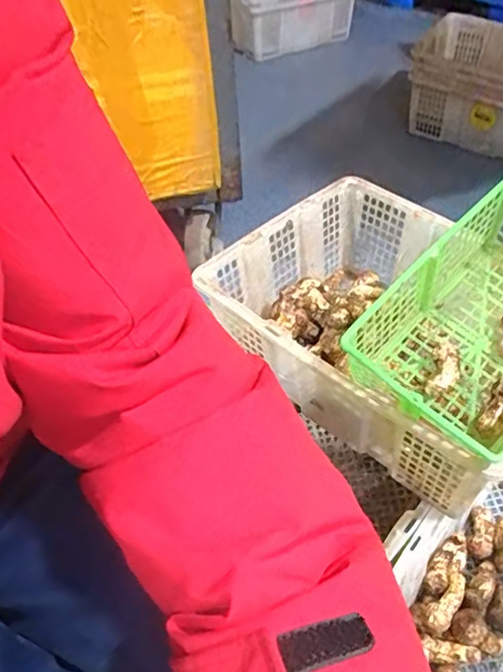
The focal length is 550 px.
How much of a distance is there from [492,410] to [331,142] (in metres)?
1.306

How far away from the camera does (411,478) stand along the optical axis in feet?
2.173

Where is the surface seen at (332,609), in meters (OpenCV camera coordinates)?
(0.037, 0.129, 0.237)

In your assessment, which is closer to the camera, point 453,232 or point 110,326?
point 110,326

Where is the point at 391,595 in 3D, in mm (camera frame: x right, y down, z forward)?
(72, 135, 259)

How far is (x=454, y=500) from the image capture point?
24.52 inches

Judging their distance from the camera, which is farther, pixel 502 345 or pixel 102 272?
pixel 502 345

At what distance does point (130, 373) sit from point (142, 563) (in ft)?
0.310

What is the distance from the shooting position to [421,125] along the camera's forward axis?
1669 mm

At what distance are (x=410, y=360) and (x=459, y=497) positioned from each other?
183 millimetres

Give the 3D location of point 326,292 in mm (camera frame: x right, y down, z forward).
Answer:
(126, -64, 897)

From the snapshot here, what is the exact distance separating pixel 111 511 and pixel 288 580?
0.313 feet

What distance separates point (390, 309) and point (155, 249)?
417mm

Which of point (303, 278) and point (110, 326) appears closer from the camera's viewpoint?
point (110, 326)

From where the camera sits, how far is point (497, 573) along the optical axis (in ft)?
2.332

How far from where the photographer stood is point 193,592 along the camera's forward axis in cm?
25.1

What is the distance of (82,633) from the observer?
321 mm

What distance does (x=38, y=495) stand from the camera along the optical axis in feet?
1.178

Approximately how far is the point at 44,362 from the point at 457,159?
1619 millimetres

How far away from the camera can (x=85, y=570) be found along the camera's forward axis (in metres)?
0.332

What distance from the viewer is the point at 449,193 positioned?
62.73 inches

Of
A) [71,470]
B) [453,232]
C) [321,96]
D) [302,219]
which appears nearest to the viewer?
[71,470]

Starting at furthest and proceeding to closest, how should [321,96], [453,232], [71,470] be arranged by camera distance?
[321,96] → [453,232] → [71,470]
